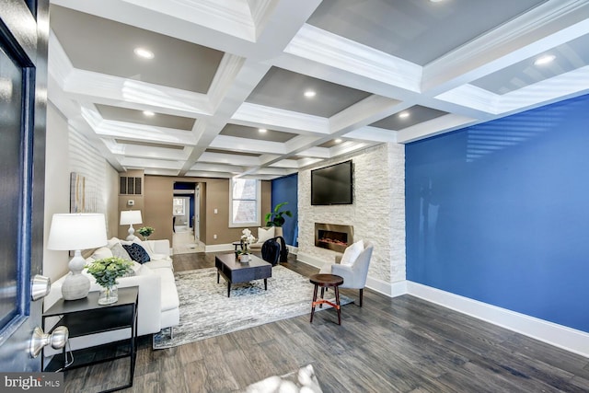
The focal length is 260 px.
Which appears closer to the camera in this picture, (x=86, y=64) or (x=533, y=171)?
(x=86, y=64)

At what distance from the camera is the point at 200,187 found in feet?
31.4

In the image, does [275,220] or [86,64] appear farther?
[275,220]

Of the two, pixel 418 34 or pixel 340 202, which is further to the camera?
pixel 340 202

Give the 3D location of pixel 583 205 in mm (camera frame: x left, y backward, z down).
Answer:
(-2994, -2715, 96)

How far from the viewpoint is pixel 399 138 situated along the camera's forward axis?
4.46 m

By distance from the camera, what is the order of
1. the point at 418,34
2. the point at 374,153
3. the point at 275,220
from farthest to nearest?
the point at 275,220
the point at 374,153
the point at 418,34

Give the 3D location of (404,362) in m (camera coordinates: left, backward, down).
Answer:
(-1.06, -2.53, 1.60)

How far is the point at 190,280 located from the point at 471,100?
535 cm

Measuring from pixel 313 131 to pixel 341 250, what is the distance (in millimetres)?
2900

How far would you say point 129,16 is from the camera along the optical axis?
1.53m

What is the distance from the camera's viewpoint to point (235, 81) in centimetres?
231

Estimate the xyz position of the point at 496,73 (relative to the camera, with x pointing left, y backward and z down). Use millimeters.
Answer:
(-1994, -2582, -1217)

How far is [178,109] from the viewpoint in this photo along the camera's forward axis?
294 centimetres

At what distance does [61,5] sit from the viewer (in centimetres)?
144

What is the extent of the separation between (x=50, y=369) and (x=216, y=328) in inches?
59.6

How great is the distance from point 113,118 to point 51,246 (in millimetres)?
2272

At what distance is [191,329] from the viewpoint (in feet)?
10.4

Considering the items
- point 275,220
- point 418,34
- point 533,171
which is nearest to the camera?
point 418,34

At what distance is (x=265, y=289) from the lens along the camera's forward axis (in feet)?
14.7

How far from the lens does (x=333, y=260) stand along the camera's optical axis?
19.2 feet

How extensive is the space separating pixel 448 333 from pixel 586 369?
43.6 inches

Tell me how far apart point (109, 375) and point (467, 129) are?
503cm
